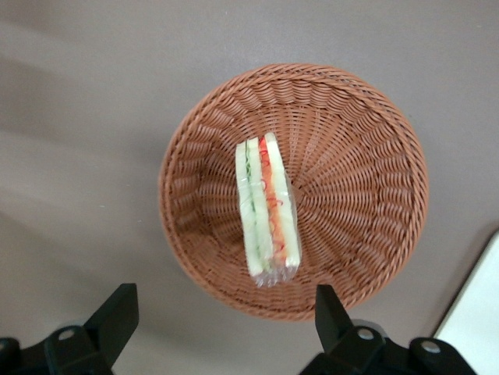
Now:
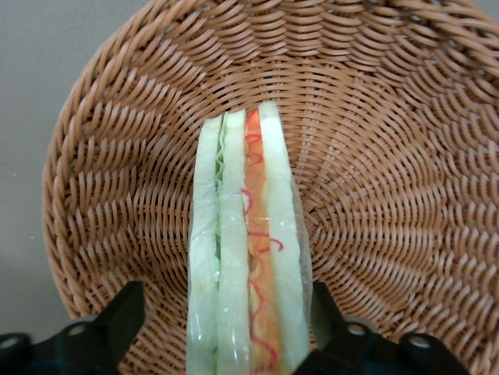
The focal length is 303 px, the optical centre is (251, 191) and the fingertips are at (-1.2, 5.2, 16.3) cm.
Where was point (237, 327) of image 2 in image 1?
[266, 238]
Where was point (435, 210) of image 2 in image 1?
[370, 180]
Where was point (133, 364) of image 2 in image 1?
[210, 281]
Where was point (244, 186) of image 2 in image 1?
[262, 177]
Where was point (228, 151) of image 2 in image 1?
[252, 160]
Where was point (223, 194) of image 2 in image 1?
[252, 183]
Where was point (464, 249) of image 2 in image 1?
[388, 199]
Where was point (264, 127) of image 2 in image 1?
[269, 146]
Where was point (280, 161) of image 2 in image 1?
[278, 163]
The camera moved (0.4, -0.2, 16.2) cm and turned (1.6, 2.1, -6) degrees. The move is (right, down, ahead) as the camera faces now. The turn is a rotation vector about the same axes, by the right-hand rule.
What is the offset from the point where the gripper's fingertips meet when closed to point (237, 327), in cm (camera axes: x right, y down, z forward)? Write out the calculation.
Match in image 1: (266, 238)
Lens distortion: small
Without the rotation = (266, 238) rotated by (-1.6, -2.1, 6) degrees = (249, 247)
Disparity in y = 247 − 327 = -80 px
Pixels from centre = 247 − 191 = 56 px
Depth = (focal length × move down − pixels from centre × move ahead) ÷ disparity = (303 × (-0.2) − 56 × 16.2) ÷ (-80) = (-60.6 − 907.2) ÷ (-80) = -967.8 ÷ (-80) = 12.1 cm
Right of the camera = (x − centre x) × depth ÷ focal length = (237 − 251) × 12.1 ÷ 303 = -0.6 cm
Down from the camera = (y − centre y) × depth ÷ focal length = (327 − 191) × 12.1 ÷ 303 = 5.4 cm
Offset = (right, down, depth) − fingertips = (-0.6, 5.4, 12.1) − (-1.2, 5.2, 16.3) = (0.6, 0.2, -4.2) cm
Would closing now pinch that exact spot? maybe
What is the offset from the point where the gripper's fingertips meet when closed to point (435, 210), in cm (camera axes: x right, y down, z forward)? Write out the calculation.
Match in image 1: (370, 180)
Lens distortion: small
Without the rotation = (370, 180) rotated by (-1.6, -2.1, 6) degrees = (357, 200)
Disparity in x = 357 − 435 = -78 px
Pixels from centre = 357 − 251 = 106 px
Depth = (focal length × move right − pixels from centre × move ahead) ÷ disparity = (303 × 0.4 − 106 × 16.2) ÷ (-78) = (121.2 − 1717.2) ÷ (-78) = -1596 ÷ (-78) = 20.5 cm
Right of the camera = (x − centre x) × depth ÷ focal length = (435 − 251) × 20.5 ÷ 303 = 12.4 cm
Down from the camera = (y − centre y) × depth ÷ focal length = (210 − 191) × 20.5 ÷ 303 = 1.3 cm
Offset = (right, down, depth) − fingertips = (12.4, 1.3, 20.5) − (-1.2, 5.2, 16.3) = (13.6, -3.9, 4.2) cm
Would closing now pinch that exact spot? no
